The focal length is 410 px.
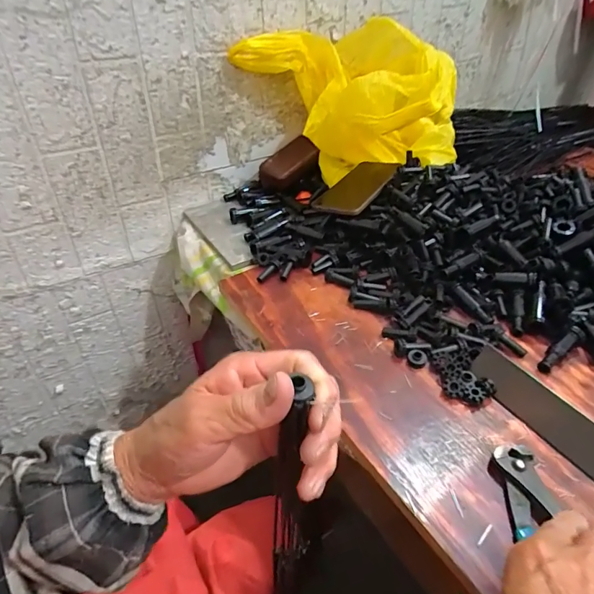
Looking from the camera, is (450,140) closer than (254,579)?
No

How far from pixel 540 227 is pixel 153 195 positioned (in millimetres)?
576

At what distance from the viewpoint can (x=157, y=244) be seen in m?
0.723

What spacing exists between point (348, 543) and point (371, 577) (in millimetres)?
82

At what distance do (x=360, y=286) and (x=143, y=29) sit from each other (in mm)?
445

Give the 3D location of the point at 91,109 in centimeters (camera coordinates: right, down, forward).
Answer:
(-28.4, -25.8, 56.8)

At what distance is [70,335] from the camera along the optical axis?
73.3cm

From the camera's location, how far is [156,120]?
2.026 ft

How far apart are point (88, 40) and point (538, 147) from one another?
814 mm

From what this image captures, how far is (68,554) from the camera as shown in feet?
0.760

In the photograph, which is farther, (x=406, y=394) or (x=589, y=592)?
(x=406, y=394)

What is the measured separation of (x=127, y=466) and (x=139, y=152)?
1.694 ft

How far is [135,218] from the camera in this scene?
2.234 feet

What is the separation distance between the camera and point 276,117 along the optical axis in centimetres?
72.0

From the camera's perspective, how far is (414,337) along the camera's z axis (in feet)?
1.470

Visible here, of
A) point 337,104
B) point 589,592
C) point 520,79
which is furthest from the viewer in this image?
point 520,79

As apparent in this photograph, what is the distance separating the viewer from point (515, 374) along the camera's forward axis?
409 mm

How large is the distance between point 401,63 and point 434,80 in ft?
0.496

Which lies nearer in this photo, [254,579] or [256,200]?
[254,579]

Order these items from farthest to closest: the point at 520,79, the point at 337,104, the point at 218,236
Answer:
the point at 520,79 > the point at 218,236 > the point at 337,104

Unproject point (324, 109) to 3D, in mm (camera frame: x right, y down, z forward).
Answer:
(41, -282, 620)

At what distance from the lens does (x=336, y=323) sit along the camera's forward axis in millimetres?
484

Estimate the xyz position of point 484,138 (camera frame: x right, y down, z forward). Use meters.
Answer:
(0.364, -0.310, 0.801)
